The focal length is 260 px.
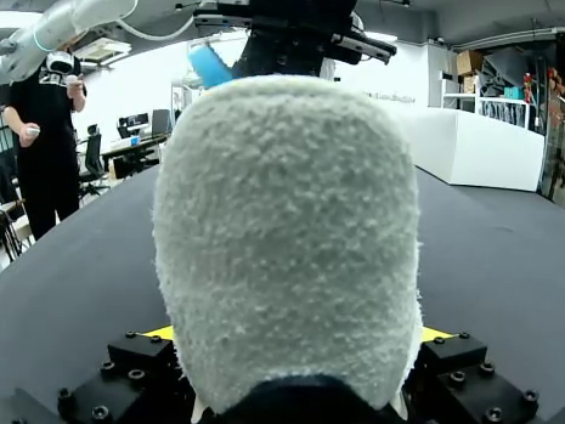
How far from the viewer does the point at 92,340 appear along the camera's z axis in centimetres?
11.6

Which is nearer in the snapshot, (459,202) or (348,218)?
(348,218)

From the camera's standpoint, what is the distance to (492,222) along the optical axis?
9.79 inches

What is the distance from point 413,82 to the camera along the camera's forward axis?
3.757 meters

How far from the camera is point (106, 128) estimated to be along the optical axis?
4231mm

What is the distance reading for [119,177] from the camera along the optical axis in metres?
3.906

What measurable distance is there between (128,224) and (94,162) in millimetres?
3798

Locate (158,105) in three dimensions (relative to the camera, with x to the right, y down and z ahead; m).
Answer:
(-2.438, -2.116, 4.277)

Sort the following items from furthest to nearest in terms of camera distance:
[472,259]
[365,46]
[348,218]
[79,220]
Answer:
[79,220] > [472,259] > [365,46] > [348,218]

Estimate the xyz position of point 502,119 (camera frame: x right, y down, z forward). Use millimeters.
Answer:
(2922, -1336, 2323)

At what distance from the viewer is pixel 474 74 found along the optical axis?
9.808ft

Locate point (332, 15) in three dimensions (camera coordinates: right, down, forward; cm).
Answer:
(2.9, -12.7, 12.6)

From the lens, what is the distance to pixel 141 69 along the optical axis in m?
4.015

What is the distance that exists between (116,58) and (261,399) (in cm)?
608.7

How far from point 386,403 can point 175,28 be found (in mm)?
5435

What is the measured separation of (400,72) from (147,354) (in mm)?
4995

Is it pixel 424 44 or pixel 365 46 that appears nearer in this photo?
pixel 365 46

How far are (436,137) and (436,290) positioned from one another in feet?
1.301

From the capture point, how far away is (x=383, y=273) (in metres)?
0.053

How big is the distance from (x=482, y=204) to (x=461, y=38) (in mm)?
5253

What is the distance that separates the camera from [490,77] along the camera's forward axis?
7.630 feet

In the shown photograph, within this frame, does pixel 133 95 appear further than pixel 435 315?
Yes

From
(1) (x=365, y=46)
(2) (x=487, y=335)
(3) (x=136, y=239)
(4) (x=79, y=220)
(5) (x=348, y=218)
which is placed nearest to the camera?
(5) (x=348, y=218)
